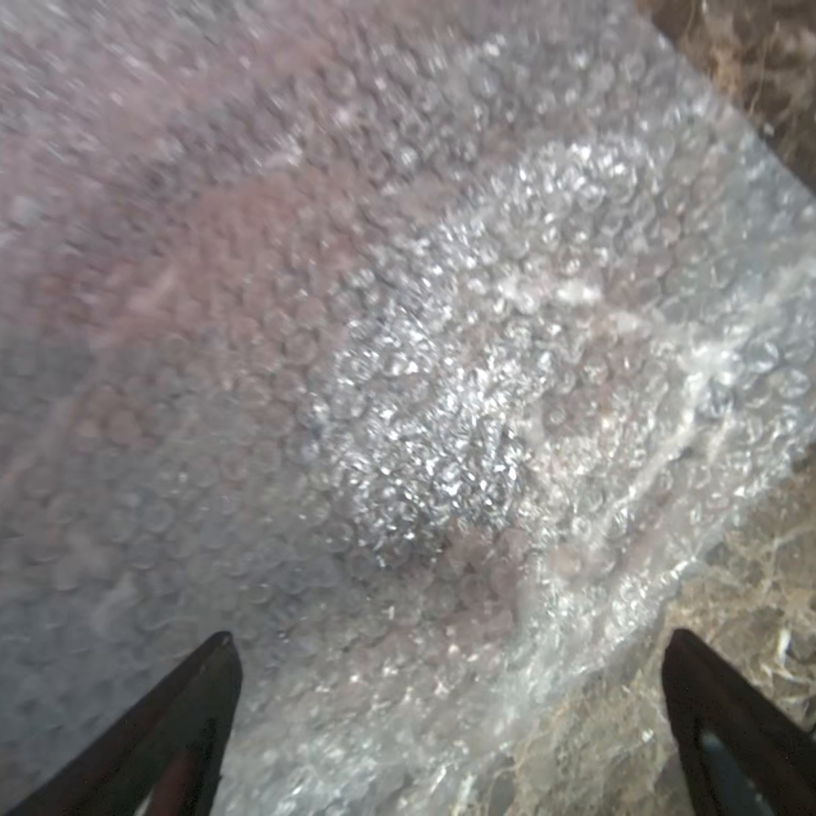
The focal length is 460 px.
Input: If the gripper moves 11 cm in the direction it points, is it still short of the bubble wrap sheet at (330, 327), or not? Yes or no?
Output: no
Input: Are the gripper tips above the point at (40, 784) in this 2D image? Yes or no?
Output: yes
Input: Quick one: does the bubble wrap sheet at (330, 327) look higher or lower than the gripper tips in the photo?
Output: higher
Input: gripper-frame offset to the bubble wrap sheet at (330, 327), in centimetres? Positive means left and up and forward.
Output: (+4, +4, +8)
